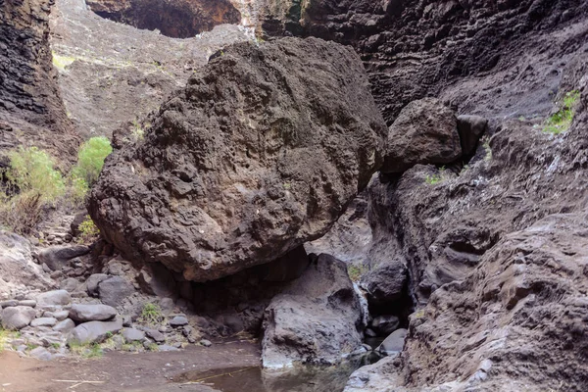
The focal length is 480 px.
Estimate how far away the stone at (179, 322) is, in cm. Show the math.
Edge pixels: (169, 322), (188, 320)
Physical span ≈ 26.5 cm
Apparent span = sqrt((188 - 169)^2 + (322 - 320)^2) = 19 px
Depth = focal length * physical span / apparent span = 480 * 26.5 / 19 = 669.5 cm
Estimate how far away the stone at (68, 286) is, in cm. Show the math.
Edge pixels: (62, 280), (77, 287)
Physical span ≈ 23.5 cm
Apparent span = sqrt((77 - 62)^2 + (287 - 280)^2) = 17 px
Depth = focal length * physical span / apparent span = 480 * 23.5 / 17 = 663.5 cm
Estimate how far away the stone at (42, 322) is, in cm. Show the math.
Edge pixels: (30, 322), (56, 321)
Physical span ≈ 29.1 cm
Apparent span = sqrt((56 - 30)^2 + (322 - 321)^2) = 26 px
Depth = focal length * physical span / apparent span = 480 * 29.1 / 26 = 537.2 cm
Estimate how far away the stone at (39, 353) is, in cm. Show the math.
Edge pixels: (29, 352), (52, 357)
Physical span ≈ 23.6 cm
Apparent span = sqrt((52 - 29)^2 + (357 - 352)^2) = 24 px
Depth = focal length * physical span / apparent span = 480 * 23.6 / 24 = 472.0 cm
